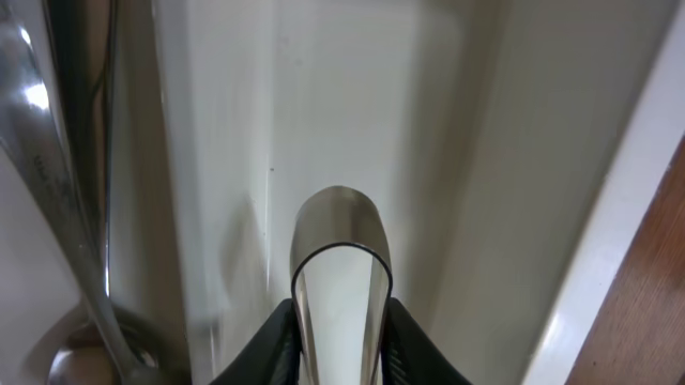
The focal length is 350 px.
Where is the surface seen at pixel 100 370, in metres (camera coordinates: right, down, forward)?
(-0.097, 0.071, 0.137)

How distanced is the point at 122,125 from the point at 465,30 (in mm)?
113

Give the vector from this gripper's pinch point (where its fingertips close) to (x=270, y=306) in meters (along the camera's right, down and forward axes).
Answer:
(-0.030, 0.013, 0.049)

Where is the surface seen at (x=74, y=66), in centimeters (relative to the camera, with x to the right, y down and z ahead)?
(-7.9, -3.7, 10.1)

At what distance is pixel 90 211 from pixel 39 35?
55 mm

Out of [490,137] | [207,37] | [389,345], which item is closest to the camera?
[389,345]

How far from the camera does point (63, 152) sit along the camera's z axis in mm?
110

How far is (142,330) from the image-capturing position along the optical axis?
0.140 metres

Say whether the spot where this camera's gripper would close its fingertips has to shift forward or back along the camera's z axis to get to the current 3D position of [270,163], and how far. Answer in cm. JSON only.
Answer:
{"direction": "forward", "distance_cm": 2.5}

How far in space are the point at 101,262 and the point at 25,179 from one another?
0.036m

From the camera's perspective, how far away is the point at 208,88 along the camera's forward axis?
0.107m

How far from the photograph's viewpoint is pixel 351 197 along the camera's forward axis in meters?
0.129

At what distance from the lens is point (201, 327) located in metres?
0.143

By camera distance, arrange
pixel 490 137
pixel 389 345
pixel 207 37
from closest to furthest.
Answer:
pixel 389 345, pixel 207 37, pixel 490 137

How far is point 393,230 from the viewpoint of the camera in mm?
138

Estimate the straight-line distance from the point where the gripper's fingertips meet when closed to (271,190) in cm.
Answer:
5.2

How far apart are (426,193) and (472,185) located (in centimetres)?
1.7

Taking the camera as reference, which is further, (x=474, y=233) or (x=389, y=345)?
(x=474, y=233)

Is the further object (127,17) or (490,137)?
(490,137)

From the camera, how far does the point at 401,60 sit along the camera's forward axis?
0.372 ft

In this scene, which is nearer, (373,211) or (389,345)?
(389,345)

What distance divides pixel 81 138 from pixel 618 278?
236 millimetres

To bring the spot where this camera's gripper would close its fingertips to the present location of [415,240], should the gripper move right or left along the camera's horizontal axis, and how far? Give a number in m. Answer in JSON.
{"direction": "right", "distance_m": 0.030}

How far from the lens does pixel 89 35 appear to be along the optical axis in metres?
0.098

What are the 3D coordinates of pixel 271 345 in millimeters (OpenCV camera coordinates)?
(-14, 30, 67)

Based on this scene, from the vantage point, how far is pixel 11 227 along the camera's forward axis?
0.116 m
